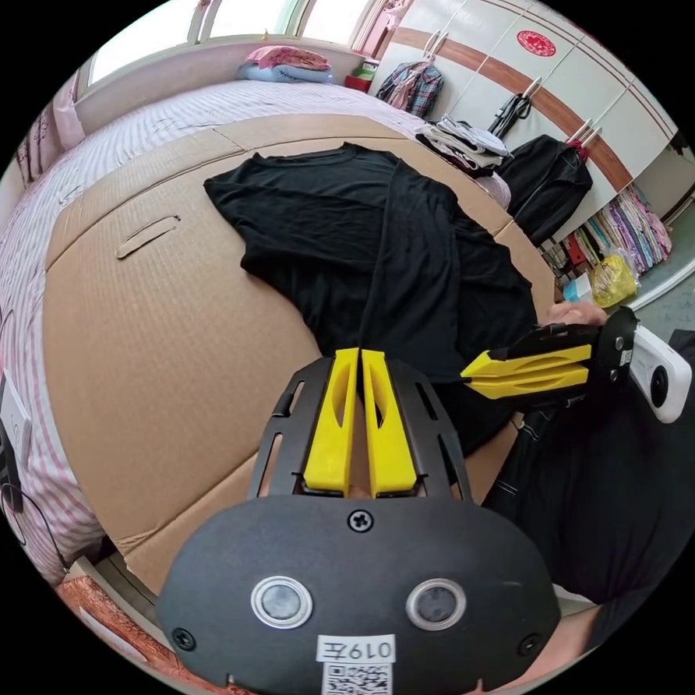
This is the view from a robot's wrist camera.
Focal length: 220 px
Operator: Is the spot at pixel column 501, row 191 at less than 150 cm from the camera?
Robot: Yes.
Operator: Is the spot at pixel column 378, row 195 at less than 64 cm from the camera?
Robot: Yes.
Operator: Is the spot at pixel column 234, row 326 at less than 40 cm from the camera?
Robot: Yes.
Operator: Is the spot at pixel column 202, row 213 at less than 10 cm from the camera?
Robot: No.
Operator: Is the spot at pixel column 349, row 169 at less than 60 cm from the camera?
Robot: Yes.
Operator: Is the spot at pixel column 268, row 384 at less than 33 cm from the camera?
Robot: Yes.
